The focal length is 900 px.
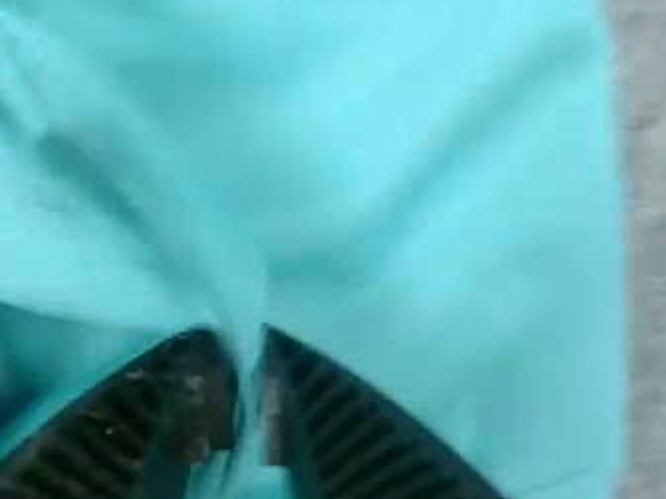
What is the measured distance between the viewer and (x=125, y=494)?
0.317 feet

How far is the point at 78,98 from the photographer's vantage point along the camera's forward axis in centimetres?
14.4

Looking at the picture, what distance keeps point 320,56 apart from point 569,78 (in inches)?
1.79

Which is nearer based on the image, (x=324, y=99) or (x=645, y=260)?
(x=324, y=99)

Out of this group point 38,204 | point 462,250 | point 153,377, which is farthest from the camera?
point 462,250

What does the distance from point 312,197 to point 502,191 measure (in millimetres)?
36

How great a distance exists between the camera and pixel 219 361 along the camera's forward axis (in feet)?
0.414

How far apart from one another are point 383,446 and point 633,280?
0.111 m

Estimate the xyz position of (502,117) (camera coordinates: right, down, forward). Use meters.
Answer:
(0.030, -0.024, 0.163)

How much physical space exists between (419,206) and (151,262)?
50 millimetres

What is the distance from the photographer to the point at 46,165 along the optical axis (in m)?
0.146

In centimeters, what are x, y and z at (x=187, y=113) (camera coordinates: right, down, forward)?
(-2.5, -2.4, 15.5)

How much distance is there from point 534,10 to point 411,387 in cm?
7.4

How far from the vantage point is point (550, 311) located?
179 millimetres

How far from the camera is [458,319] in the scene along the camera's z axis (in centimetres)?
17.6

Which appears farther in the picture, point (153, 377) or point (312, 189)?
point (312, 189)

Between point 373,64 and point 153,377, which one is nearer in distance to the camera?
point 153,377

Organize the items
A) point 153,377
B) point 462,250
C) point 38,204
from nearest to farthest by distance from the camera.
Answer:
point 153,377 → point 38,204 → point 462,250

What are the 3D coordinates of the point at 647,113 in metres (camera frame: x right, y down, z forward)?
(0.062, -0.027, 0.181)

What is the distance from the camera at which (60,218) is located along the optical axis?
0.488 feet

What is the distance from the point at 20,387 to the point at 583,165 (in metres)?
0.112

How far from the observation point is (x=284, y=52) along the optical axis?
0.153 meters

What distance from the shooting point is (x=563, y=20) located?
159mm
